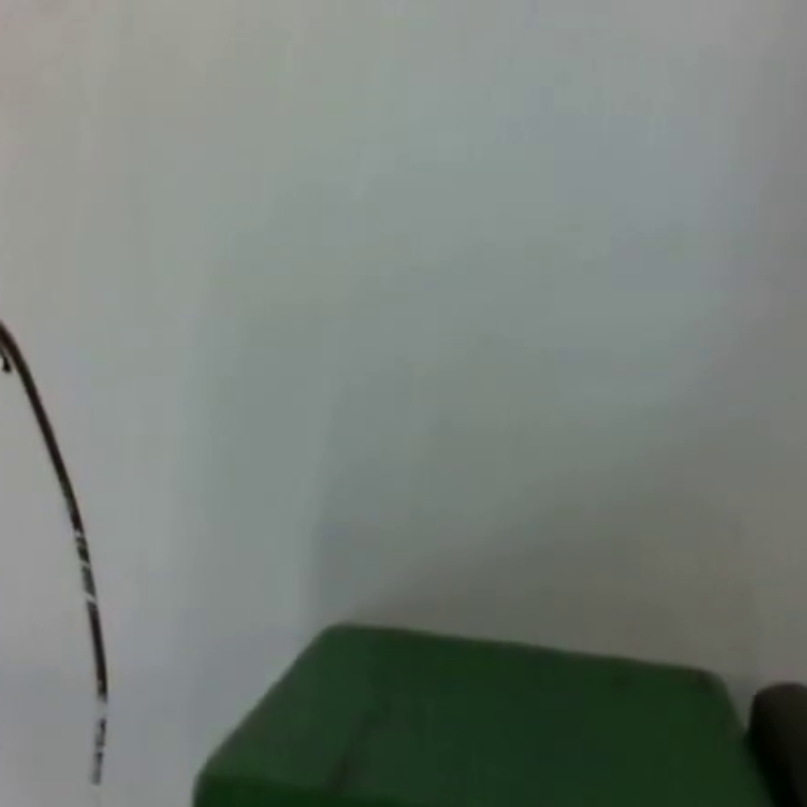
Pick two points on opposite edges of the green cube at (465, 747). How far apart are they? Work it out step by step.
True size ≈ 5.3 cm
Opposite edges: (223, 747), (744, 747)
Size in pixels = 744 - 223 = 521 px
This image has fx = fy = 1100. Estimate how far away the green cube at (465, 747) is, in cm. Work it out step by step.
Distance = focal length × true size / size in pixels = 1100 × 5.3 / 521 = 11.2 cm
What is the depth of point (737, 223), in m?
0.138
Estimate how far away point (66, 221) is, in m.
0.154
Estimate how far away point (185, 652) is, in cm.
15.7
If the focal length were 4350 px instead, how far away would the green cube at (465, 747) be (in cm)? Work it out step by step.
Distance = focal length × true size / size in pixels = 4350 × 5.3 / 521 = 44.3 cm
